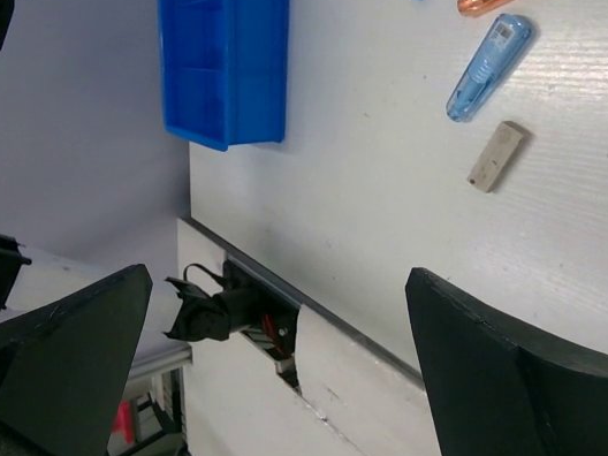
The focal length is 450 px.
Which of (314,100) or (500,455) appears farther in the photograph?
(314,100)

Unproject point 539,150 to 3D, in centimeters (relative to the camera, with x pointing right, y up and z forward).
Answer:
(16.9, 5.6, 32.5)

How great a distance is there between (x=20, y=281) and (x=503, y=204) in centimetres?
45.3

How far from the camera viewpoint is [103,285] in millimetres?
122

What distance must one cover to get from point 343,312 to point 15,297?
1.146 ft

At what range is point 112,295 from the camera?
122 mm

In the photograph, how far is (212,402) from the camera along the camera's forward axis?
36.53 inches

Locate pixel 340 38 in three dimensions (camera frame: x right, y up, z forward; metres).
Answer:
(0.037, 0.196, 0.463)

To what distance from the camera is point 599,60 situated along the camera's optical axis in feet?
0.937

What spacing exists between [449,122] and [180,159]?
59.0cm

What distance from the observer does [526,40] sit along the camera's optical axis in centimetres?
31.7

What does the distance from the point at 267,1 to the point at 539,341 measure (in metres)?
0.503

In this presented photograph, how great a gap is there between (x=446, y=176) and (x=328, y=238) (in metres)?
0.182

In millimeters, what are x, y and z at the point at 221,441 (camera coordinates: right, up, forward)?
(-169, -436, 923)

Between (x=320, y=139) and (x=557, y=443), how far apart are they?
0.471 meters

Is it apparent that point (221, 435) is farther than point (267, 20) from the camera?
Yes

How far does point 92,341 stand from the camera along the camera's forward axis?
0.110 m

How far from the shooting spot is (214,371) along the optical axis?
88.6 cm

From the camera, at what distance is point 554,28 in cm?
30.2

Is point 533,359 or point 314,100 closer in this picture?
point 533,359

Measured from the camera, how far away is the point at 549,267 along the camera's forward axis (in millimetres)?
334

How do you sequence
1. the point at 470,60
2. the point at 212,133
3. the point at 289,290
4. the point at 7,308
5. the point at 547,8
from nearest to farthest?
1. the point at 547,8
2. the point at 470,60
3. the point at 7,308
4. the point at 289,290
5. the point at 212,133

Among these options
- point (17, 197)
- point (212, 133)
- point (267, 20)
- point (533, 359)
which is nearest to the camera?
point (533, 359)
